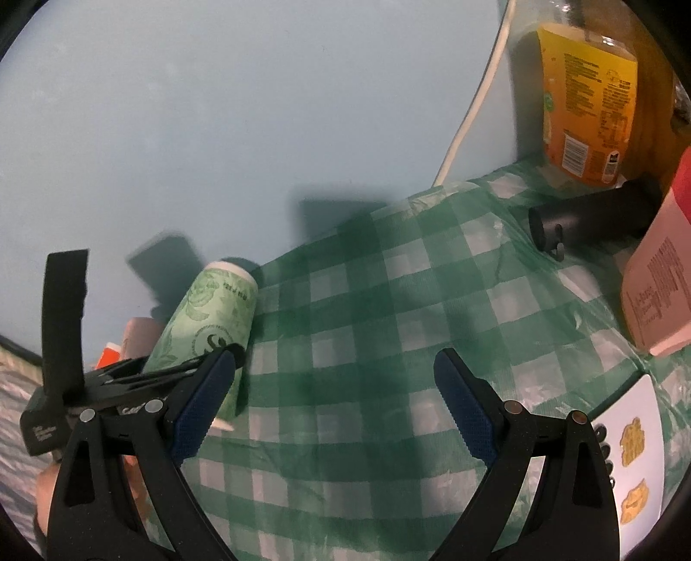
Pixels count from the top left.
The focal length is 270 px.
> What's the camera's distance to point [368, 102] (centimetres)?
14.5
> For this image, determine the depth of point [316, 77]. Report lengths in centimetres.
12.6
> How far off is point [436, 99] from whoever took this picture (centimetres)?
14.4
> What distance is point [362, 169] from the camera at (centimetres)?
19.1
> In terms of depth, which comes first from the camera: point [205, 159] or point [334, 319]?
point [205, 159]
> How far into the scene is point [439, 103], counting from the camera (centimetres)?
14.6
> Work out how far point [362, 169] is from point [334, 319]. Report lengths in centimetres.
12.0
